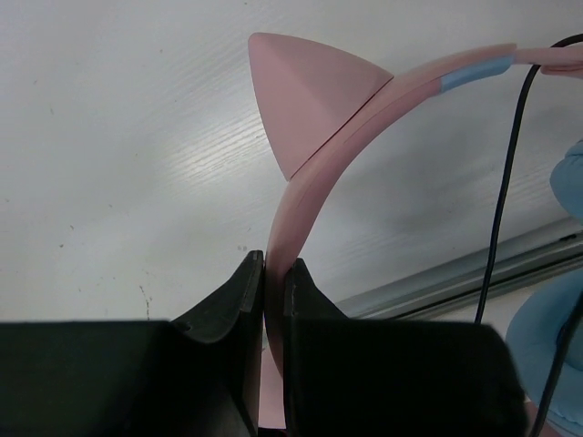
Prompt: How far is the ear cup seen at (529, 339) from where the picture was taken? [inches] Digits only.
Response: 6.4

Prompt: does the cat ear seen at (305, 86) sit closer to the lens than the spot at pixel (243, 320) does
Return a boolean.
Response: false

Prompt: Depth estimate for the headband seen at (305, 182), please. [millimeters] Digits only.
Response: 118

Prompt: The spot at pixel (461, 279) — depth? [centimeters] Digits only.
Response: 30.7

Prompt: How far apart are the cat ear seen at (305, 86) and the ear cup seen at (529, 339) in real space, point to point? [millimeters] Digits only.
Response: 150

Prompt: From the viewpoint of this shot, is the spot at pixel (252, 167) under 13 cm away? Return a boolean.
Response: false

